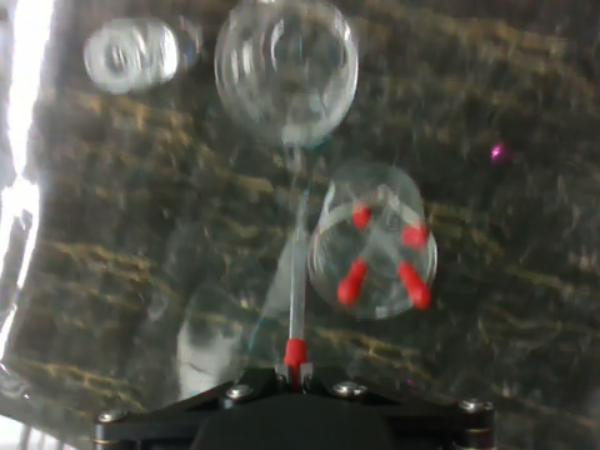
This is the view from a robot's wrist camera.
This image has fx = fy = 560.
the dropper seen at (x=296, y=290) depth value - 50.2 cm
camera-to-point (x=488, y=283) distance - 48.1 cm
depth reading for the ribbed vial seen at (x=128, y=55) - 37.3 cm
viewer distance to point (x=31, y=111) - 47.1 cm
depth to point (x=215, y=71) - 43.9 cm
